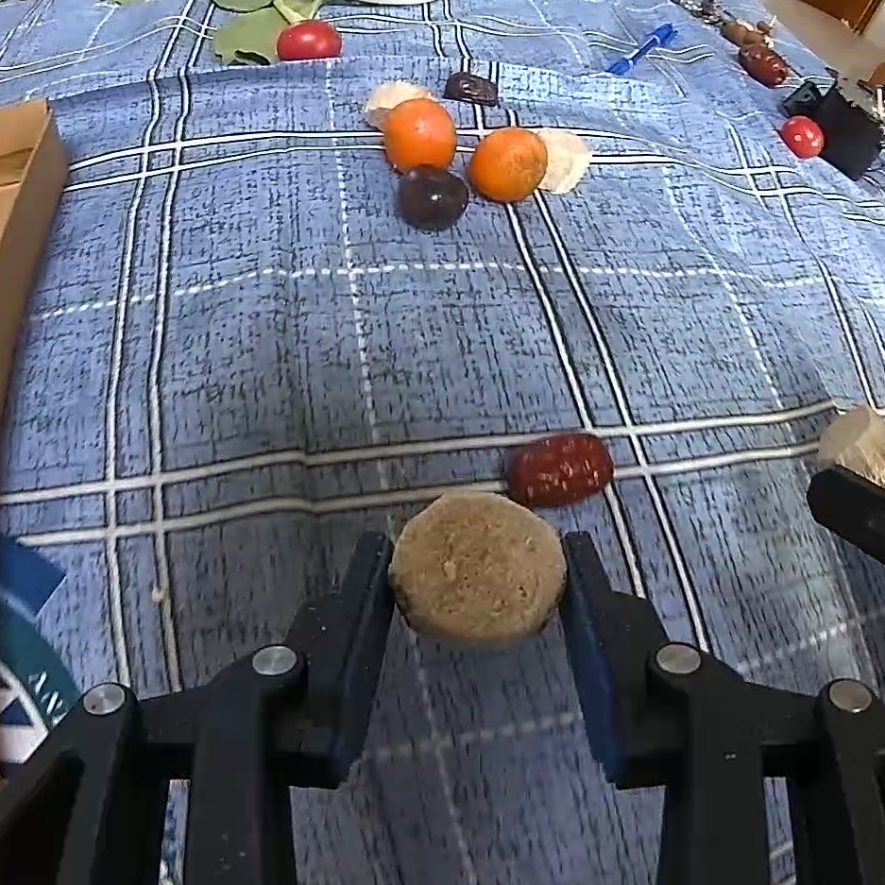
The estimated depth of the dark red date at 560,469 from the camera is 7 inches.
